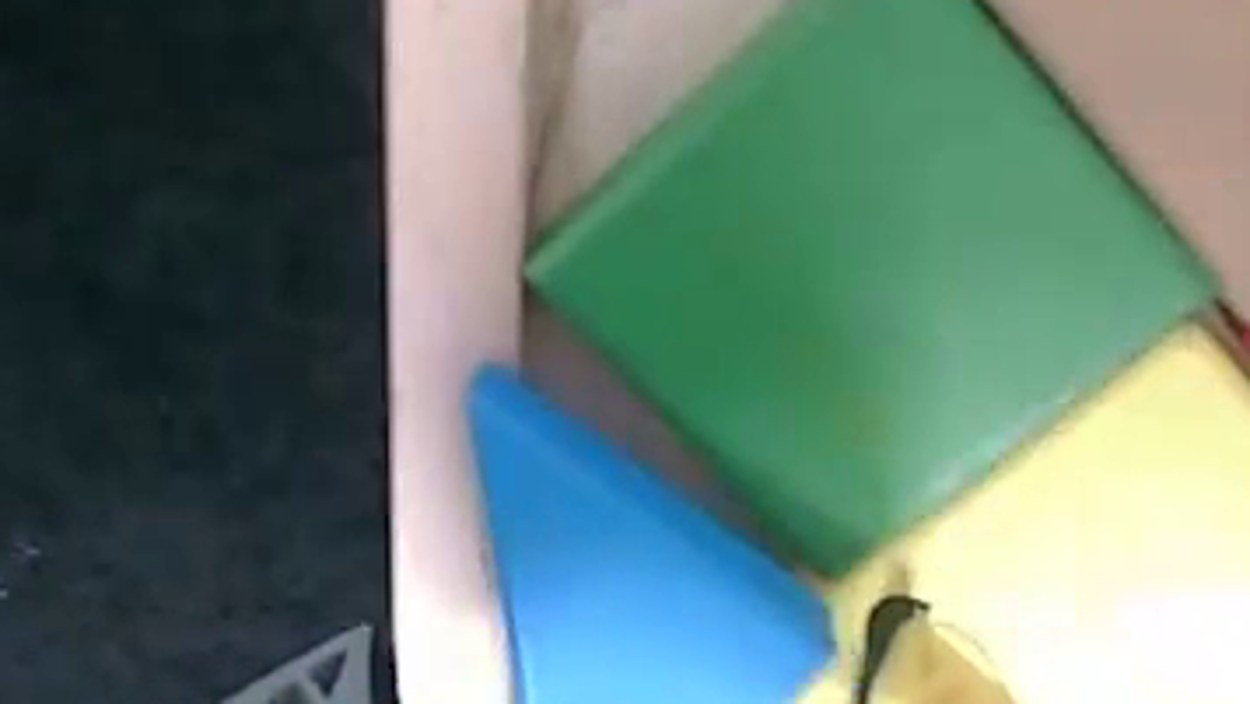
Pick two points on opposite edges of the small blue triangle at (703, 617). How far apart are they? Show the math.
Physical span: about 2.4 cm
Edges: (508, 650), (819, 599)
Span in the image = sqrt((819 - 508)^2 + (650 - 599)^2) = 315 px
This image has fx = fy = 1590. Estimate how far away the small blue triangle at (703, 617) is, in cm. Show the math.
Depth = focal length * physical span / span in the image = 1590 * 2.4 / 315 = 12.1 cm
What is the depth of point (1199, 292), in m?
0.114
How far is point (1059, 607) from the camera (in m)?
0.129
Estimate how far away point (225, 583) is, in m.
0.139
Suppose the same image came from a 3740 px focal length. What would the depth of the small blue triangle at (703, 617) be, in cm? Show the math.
Depth = focal length * physical span / span in the image = 3740 * 2.4 / 315 = 28.5 cm
